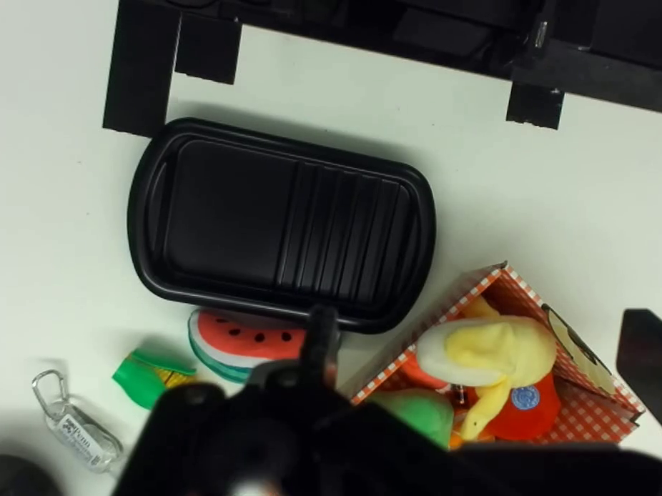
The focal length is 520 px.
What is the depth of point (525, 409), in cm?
42.3
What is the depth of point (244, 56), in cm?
44.4
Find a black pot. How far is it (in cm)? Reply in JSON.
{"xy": [7, 480], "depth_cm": 44.5}
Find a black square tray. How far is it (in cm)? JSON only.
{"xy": [279, 222], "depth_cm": 46.2}
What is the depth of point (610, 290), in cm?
50.7
